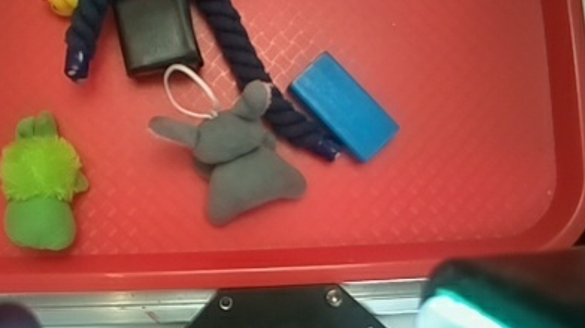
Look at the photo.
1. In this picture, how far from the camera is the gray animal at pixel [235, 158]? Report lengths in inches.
9.9 in
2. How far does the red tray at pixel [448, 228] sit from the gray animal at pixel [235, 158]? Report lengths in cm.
13.5 cm
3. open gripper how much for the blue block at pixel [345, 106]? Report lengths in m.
0.030 m
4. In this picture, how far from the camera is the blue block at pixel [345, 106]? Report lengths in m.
0.272 m
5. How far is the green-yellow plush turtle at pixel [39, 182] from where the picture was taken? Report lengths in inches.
9.8 in
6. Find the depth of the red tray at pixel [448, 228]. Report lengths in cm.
28.5 cm
